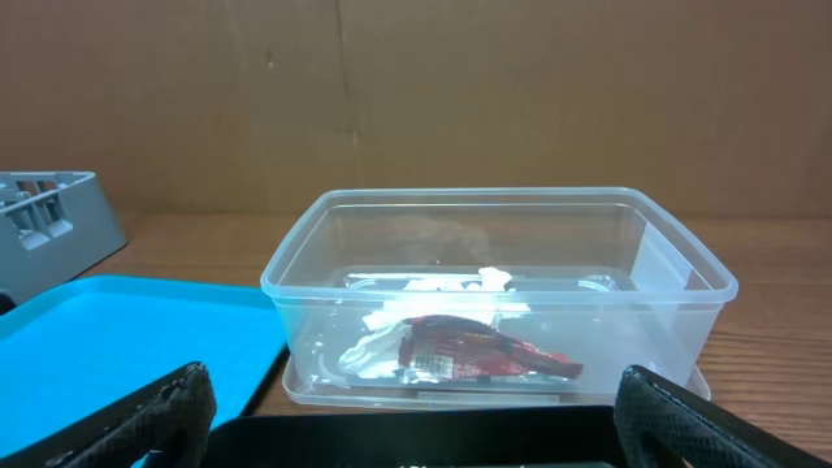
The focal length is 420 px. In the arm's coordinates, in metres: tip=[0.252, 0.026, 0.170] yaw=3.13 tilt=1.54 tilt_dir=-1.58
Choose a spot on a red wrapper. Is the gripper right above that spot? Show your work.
Red wrapper: pixel (475, 351)
Where the gripper would land: below the image
Offset right in the image ~ 0.038 m
Offset up in the image ~ 0.165 m
Image right, in the arm's axes = (cos(yaw), sin(yaw)) = (cos(3.13), sin(3.13)) = (-1.000, 0.012)
Image up, in the arm's axes = (-sin(yaw), cos(yaw)) = (-0.012, -1.000)
Move = offset right * image right + offset up * image up = 0.038 * (-1.000, 0.012) + 0.165 * (-0.012, -1.000) = (-0.040, -0.165) m
New position = tip + move = (0.252, 0.026) + (-0.040, -0.165) = (0.212, -0.139) m
Distance to move = sqrt((-0.040)**2 + (-0.165)**2) = 0.170 m
Lined up (within 0.02 m)? 0.170 >= 0.02, so no
